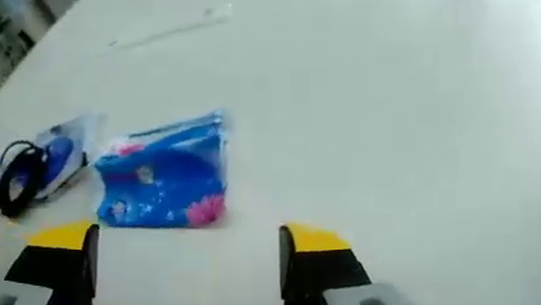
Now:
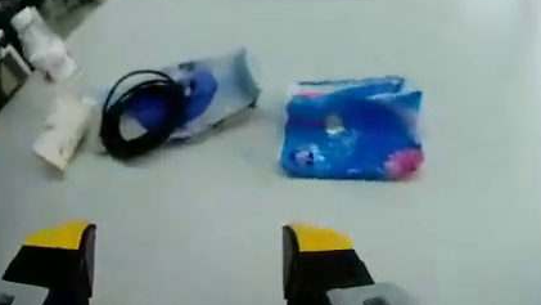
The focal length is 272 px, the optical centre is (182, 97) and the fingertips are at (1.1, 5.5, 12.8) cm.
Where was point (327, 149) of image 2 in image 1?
[139, 200]
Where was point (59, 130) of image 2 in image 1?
out of view
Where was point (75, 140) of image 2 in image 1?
out of view
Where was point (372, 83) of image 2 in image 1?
[195, 124]
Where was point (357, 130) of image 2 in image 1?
[166, 180]
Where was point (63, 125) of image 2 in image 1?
out of view
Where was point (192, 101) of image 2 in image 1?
[49, 165]
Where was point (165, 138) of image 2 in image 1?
[31, 199]
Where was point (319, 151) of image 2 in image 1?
[131, 202]
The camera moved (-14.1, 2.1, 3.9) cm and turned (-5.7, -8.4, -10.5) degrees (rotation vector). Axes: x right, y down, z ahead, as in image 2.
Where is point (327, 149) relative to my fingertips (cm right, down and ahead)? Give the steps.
In image 1: (139, 200)
Lens distortion: too large to triangulate
Depth by eye ~ 20.3 cm
Right of the camera ~ 12.2 cm
Down from the camera ~ 4.5 cm
From the fingertips = (right, down, depth) - fingertips = (12.2, 4.5, 20.3) - (1.1, 5.5, 12.8) = (11.1, -1.0, 7.5) cm
Is that point where the fingertips would close? no
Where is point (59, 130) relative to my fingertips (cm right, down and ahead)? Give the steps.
In image 1: out of view, so can't triangulate
Depth by eye ~ 30.9 cm
Right of the camera ~ -15.1 cm
Down from the camera ~ 4.1 cm
From the fingertips = (right, down, depth) - fingertips = (-15.1, 4.1, 30.9) - (1.1, 5.5, 12.8) = (-16.2, -1.4, 18.1) cm
Is that point where the fingertips would close? no
